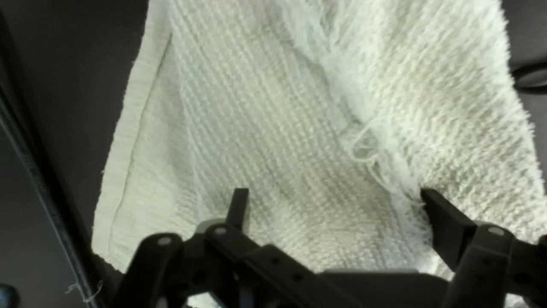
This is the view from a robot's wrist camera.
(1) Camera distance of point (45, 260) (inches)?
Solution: 8.4
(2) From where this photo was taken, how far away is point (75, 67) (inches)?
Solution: 6.5
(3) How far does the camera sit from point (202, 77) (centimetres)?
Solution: 14.1
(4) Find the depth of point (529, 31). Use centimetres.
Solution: 12.8
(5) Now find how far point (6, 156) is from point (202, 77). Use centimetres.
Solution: 14.7
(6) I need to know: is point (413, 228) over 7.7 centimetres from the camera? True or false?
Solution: true
